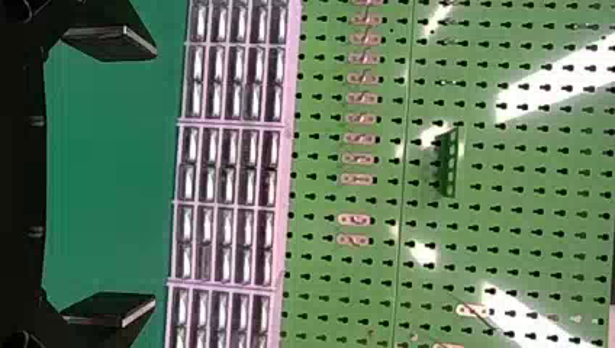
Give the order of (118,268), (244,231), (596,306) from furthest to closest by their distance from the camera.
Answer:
1. (596,306)
2. (244,231)
3. (118,268)

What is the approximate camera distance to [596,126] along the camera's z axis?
2.386ft

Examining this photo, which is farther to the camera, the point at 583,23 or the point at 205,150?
the point at 583,23

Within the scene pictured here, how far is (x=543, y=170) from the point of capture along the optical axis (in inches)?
29.22

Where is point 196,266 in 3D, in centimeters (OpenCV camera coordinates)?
(-22.9, 18.2, 63.6)

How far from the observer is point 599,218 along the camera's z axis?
72.2 centimetres

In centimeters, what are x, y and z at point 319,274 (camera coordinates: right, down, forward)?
(2.6, 23.7, 76.0)

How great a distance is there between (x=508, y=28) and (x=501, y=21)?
26 millimetres

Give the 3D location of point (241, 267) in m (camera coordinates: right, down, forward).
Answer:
(-0.136, 0.183, 0.632)

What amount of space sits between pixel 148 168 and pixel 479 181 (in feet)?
2.358

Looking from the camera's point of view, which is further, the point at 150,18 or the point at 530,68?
the point at 530,68

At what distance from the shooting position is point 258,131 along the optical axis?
2.053 feet

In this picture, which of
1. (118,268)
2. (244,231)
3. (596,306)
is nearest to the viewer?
(118,268)

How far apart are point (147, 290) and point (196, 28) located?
524 millimetres

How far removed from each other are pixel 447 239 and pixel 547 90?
43.2 centimetres

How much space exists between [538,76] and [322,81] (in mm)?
515

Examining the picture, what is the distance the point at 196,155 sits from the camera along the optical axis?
63.3cm

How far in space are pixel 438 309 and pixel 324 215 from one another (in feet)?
1.155

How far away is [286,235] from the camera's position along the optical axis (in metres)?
0.763

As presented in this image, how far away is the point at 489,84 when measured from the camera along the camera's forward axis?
0.746m

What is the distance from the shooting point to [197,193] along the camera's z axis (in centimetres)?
63.2

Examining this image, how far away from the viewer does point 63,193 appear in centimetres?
39.2

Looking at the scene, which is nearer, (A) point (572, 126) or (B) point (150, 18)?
(B) point (150, 18)
